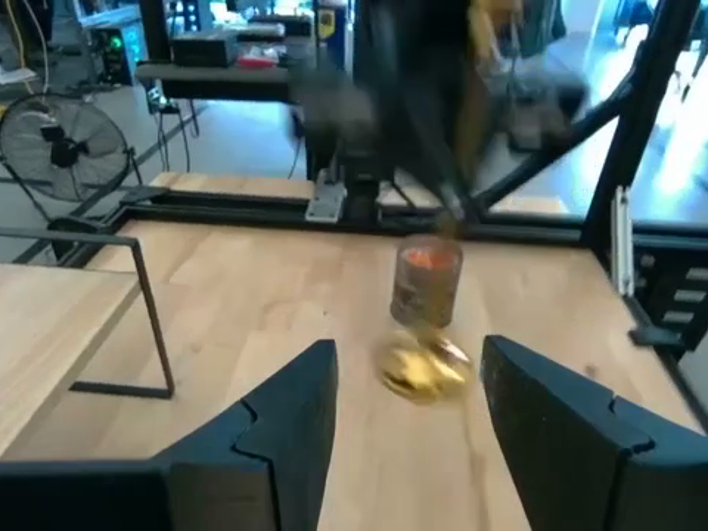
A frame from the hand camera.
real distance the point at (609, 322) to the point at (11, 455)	601mm
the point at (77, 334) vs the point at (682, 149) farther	the point at (682, 149)
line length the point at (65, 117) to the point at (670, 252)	2588mm
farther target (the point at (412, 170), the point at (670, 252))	the point at (670, 252)
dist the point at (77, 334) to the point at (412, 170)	251mm
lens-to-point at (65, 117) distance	2339mm
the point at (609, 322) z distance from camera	585mm
